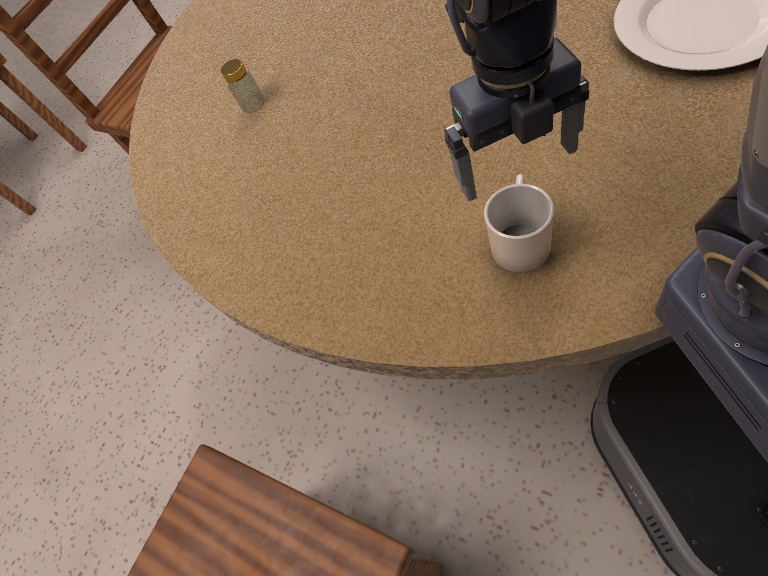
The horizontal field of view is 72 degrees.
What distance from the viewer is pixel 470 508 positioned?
127.2 cm

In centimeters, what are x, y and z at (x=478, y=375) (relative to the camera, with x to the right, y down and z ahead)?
(12.5, 11.6, 69.6)

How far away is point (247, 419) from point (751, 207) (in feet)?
4.716

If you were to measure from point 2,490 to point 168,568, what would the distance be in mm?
1118

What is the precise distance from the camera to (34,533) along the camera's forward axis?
5.042 feet

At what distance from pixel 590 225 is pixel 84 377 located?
1700mm

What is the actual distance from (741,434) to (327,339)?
81.0 centimetres

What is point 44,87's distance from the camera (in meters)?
2.741

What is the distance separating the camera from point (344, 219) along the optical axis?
0.835 metres

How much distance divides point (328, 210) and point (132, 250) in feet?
4.698

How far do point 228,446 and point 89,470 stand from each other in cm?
46.0

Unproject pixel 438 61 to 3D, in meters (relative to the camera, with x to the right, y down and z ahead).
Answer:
(0.099, -0.411, 0.956)

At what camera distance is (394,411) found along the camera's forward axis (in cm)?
143.5

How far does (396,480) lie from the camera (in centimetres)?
134.8

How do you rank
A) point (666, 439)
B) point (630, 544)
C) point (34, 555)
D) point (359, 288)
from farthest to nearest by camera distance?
point (34, 555) → point (630, 544) → point (666, 439) → point (359, 288)

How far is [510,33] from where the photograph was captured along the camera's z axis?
0.411 metres

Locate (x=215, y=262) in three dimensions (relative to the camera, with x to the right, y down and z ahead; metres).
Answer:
(-0.276, -0.042, 0.862)

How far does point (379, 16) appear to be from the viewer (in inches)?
41.92

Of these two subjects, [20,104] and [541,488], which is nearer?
[541,488]

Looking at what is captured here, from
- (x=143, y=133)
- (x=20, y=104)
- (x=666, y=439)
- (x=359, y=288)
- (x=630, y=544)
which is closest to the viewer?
(x=359, y=288)

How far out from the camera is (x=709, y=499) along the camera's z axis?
94.7 centimetres

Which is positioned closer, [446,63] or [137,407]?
[446,63]

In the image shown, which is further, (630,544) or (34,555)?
(34,555)
